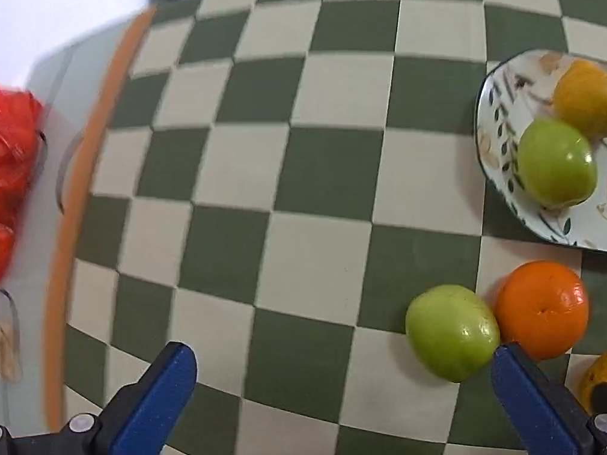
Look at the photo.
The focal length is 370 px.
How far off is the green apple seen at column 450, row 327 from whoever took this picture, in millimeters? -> 195 mm.
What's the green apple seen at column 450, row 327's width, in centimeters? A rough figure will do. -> 5 cm.
